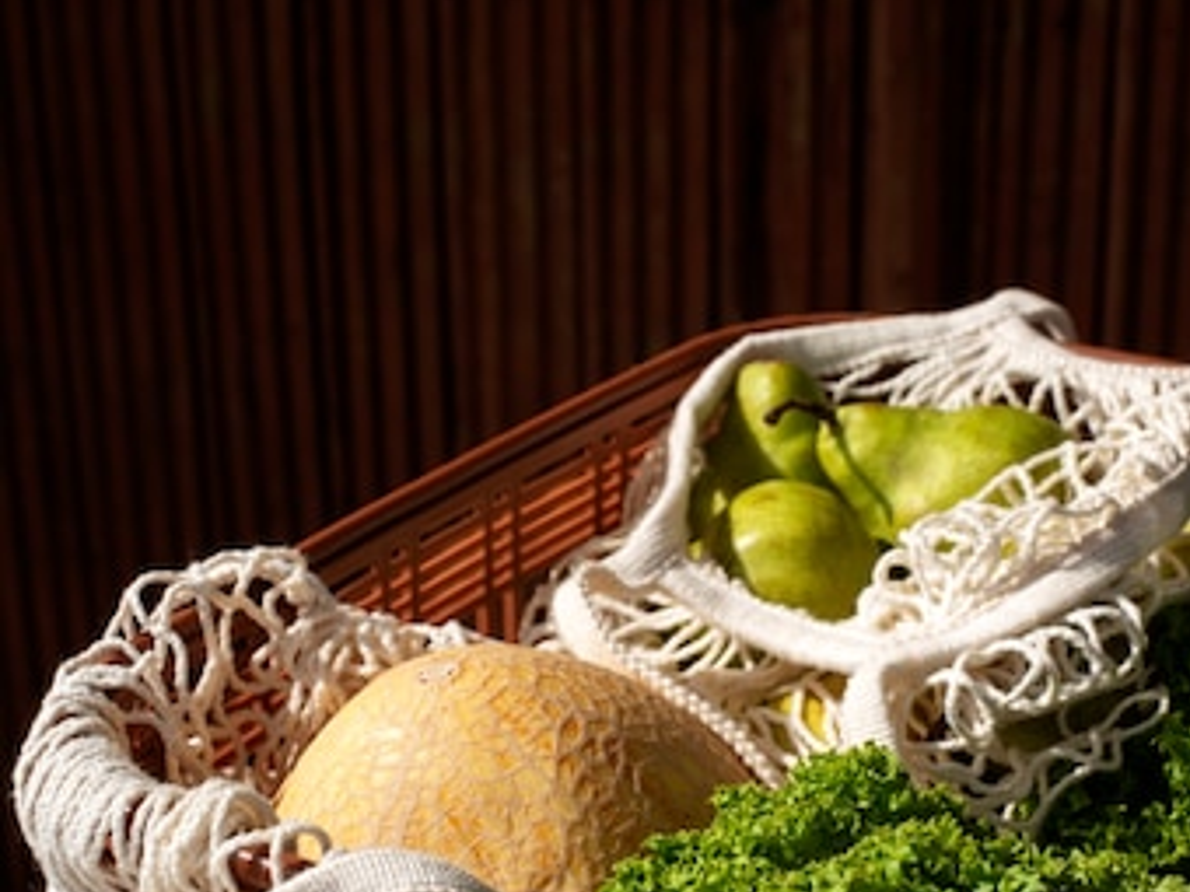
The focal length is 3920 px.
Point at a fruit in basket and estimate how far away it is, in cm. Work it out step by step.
Position in the image: (509, 767)
Edges: (295, 764), (747, 774)
Span in the image = sqrt((747 - 295)^2 + (774 - 764)^2) = 452 px
Real span ≈ 14.7 cm
Depth = focal length * real span / span in the image = 3920 * 14.7 / 452 = 127.5 cm
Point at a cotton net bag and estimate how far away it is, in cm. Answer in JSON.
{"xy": [981, 571], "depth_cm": 139.7}
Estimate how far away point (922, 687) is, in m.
1.37
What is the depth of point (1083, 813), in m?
1.34
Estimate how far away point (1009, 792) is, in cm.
135.2
